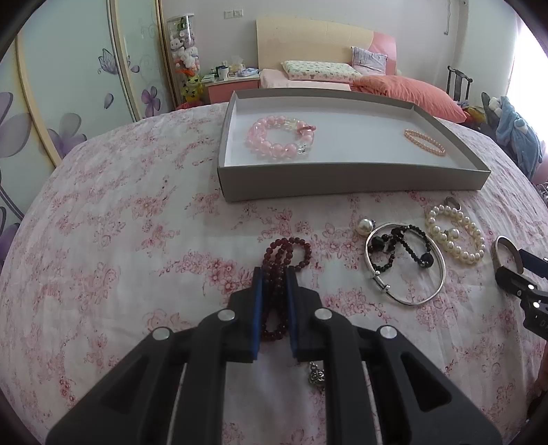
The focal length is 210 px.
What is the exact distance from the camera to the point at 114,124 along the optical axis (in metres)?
0.882

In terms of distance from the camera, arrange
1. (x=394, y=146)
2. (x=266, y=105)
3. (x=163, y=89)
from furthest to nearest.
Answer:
(x=163, y=89) > (x=266, y=105) > (x=394, y=146)

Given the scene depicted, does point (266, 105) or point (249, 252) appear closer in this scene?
point (249, 252)

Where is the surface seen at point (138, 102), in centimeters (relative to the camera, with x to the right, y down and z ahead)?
(-94.6, -84.0, 108.3)

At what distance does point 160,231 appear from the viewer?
5.98 inches

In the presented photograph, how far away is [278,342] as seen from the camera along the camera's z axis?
4.07 inches

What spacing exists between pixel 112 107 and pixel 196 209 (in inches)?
50.75

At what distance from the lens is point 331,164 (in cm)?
14.6

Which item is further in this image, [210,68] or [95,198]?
[210,68]

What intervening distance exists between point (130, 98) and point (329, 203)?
4.962ft

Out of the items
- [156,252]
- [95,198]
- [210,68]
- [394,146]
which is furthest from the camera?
[210,68]

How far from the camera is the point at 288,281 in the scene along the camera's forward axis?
4.00 inches

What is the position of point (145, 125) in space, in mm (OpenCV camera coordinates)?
(-228, -171, 298)

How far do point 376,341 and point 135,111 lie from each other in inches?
63.59

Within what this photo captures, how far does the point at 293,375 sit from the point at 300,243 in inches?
3.34

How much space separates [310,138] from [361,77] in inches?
53.81

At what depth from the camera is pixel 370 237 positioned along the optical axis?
141 mm

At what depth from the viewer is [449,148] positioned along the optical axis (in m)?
0.229

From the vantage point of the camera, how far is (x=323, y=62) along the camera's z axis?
5.039 feet

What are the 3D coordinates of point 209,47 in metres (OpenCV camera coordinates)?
(-0.611, -1.656, 1.432)

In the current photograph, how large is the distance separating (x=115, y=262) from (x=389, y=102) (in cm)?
43.8

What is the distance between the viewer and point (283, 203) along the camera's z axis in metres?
0.168

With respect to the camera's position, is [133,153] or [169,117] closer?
[133,153]
